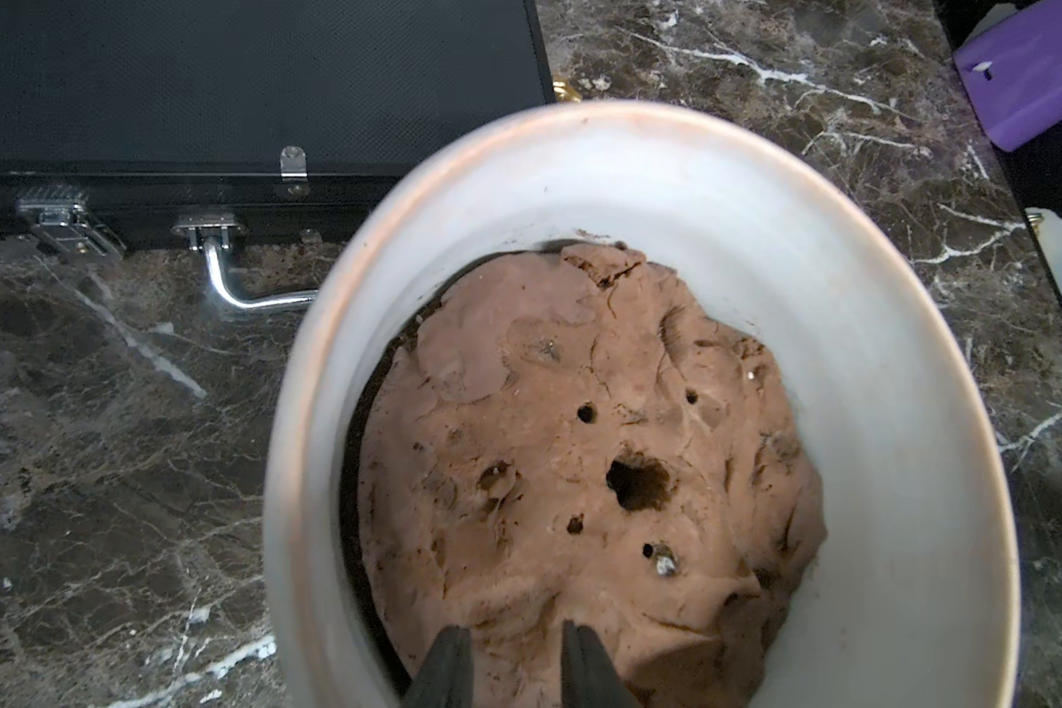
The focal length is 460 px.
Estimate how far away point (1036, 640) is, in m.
0.347
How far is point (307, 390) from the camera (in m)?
0.098
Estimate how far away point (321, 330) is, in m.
0.101
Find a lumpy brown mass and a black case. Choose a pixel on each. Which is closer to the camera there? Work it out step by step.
Lumpy brown mass: pixel (587, 478), depth: about 15.9 cm
Black case: pixel (96, 112), depth: about 20.5 cm
Comparison: 15.9 < 20.5
Answer: lumpy brown mass
